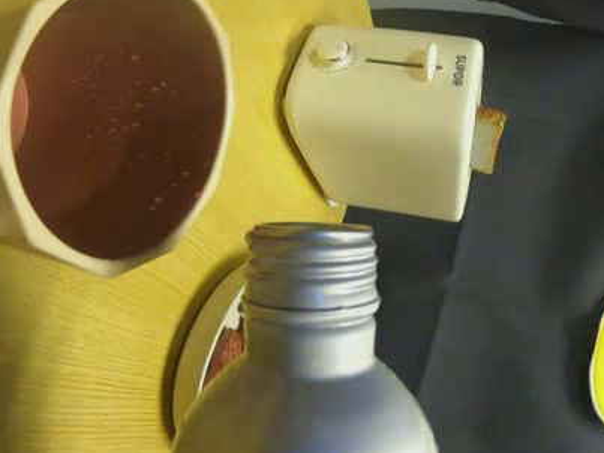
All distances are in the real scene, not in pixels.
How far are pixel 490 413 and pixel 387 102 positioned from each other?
18.94 inches

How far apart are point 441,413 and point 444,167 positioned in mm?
395

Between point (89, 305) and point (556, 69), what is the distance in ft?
2.710

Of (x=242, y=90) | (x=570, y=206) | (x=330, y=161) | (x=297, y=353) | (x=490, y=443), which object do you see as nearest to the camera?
(x=297, y=353)

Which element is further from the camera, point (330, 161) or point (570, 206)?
point (570, 206)

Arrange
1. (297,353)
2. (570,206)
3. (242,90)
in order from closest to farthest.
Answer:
1. (297,353)
2. (242,90)
3. (570,206)

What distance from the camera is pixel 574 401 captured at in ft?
1.829

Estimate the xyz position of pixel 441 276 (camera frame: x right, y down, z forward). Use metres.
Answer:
(0.190, 0.075, 0.646)

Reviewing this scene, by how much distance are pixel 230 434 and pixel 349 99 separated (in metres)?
0.322

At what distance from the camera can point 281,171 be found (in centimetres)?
43.3

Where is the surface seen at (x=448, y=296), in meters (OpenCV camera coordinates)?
(0.198, 0.104, 0.635)

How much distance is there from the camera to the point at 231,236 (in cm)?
37.0

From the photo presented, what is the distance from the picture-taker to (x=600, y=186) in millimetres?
655

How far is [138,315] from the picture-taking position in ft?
0.903

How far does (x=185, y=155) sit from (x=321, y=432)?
8.9cm

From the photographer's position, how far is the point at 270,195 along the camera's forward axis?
1.391ft

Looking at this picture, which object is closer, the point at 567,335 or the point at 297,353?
the point at 297,353

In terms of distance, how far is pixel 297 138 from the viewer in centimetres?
41.1

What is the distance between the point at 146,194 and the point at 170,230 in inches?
0.77

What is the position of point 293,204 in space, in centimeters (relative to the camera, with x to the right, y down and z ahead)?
(-0.9, -2.4, 47.3)

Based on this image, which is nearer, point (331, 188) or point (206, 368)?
point (206, 368)

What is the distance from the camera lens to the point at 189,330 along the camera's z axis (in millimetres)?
324

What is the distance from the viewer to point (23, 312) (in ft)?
0.636
